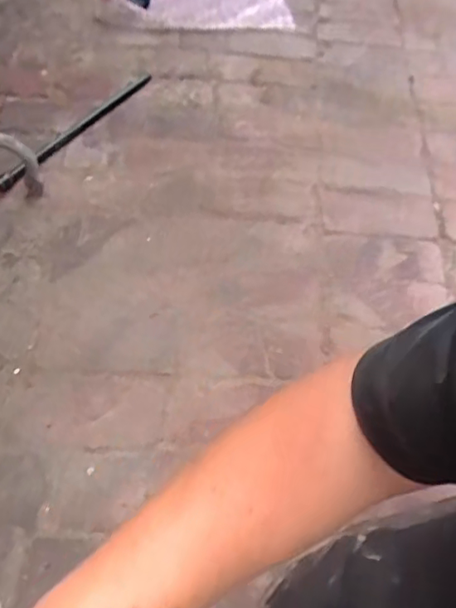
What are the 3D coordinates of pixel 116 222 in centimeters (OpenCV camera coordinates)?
(-20.6, -15.1, 106.5)

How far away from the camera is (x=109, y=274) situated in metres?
1.00

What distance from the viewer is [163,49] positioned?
129.7 cm

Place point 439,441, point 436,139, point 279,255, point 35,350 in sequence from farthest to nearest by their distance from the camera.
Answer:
1. point 436,139
2. point 279,255
3. point 35,350
4. point 439,441

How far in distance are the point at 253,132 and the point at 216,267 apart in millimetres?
386

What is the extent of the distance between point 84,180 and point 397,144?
65.2 cm

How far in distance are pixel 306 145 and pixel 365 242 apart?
0.28 metres

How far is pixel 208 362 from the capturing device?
90.0 centimetres

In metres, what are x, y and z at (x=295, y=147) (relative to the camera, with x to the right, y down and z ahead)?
(0.143, -0.332, 1.211)

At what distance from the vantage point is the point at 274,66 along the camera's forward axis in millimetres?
1241

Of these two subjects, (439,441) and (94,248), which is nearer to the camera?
(439,441)

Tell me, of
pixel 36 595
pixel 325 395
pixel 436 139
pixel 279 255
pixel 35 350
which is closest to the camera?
pixel 325 395

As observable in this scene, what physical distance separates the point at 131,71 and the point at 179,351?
2.397 feet

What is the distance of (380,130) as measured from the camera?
1229mm

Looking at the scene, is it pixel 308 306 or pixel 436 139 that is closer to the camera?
pixel 308 306

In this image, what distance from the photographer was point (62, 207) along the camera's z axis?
1.06 m

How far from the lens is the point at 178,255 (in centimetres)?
102.4

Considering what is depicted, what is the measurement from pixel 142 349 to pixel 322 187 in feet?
1.69

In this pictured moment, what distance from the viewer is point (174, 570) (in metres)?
0.32

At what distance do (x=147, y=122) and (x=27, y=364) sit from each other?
23.26 inches

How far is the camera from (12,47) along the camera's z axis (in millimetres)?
1304

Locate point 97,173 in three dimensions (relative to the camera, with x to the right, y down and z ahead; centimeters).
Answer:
(-25.3, -25.3, 111.8)

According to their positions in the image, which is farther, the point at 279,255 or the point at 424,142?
the point at 424,142
